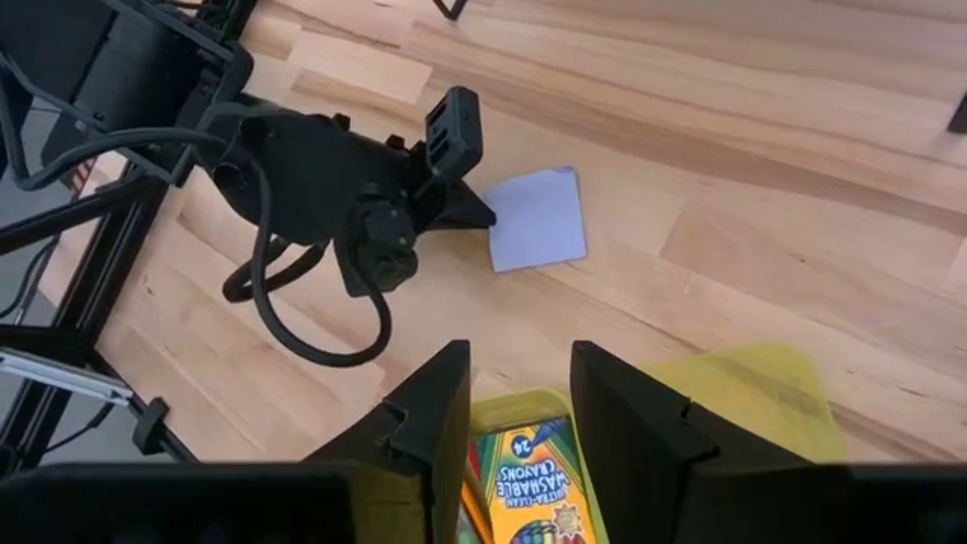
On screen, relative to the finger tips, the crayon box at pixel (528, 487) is lower.
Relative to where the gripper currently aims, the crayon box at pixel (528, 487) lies 0.9 in to the right and 7.7 in down.
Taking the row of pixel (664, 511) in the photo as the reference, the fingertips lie above it.
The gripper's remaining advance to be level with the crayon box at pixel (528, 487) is 6.5 in.
